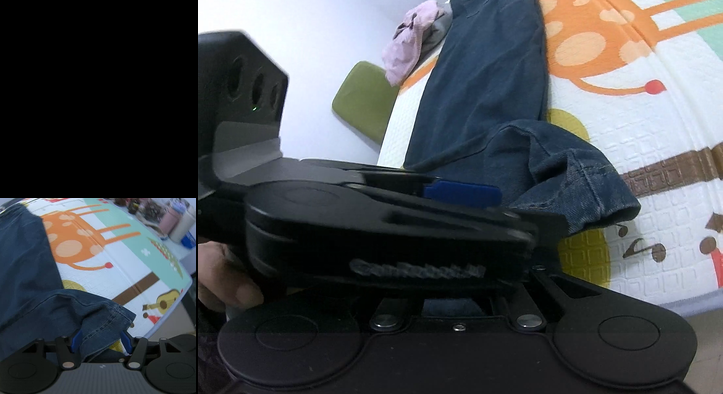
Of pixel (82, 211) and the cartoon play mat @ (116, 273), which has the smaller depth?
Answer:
the cartoon play mat @ (116, 273)
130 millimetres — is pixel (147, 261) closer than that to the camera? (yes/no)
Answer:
no
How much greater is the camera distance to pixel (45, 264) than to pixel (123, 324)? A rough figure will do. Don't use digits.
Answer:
eighty-four millimetres
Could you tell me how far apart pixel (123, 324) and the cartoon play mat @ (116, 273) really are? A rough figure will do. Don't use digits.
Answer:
one hundred fifty-eight millimetres
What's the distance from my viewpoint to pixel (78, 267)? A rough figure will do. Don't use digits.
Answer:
two hundred seventy-two millimetres
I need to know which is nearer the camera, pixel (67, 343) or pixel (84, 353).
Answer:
pixel (67, 343)
